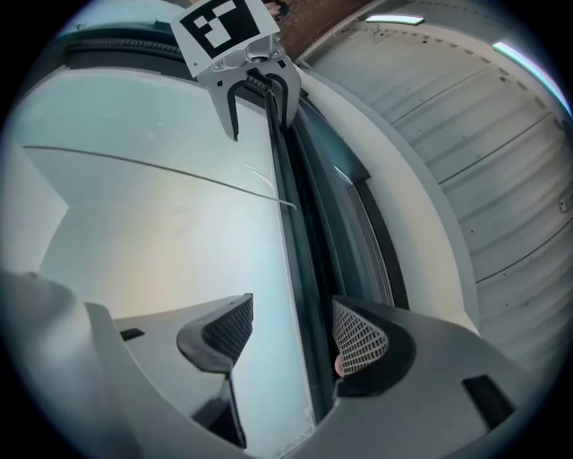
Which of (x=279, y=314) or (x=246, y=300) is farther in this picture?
(x=279, y=314)

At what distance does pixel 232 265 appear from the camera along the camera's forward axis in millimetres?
145

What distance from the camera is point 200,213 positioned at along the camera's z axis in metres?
0.140

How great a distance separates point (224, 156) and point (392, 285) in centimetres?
85.3

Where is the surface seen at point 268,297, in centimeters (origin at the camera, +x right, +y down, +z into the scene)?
(-2.6, 8.3, 15.7)

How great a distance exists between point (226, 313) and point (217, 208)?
0.128m

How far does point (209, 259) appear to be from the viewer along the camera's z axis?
13.1 cm

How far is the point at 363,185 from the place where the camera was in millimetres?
788

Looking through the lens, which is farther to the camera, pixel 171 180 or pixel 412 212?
pixel 412 212

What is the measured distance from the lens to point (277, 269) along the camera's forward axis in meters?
0.182

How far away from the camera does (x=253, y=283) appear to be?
0.153 meters

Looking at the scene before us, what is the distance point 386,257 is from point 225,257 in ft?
2.545

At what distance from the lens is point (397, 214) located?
0.640 m

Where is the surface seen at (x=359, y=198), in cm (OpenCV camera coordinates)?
(43.8, -20.3, 77.9)

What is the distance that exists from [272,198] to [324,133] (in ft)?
1.475

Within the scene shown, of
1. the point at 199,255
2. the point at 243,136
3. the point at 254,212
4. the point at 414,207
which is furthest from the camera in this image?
the point at 414,207

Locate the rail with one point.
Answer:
(303,268)

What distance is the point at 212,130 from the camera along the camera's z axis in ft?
0.636
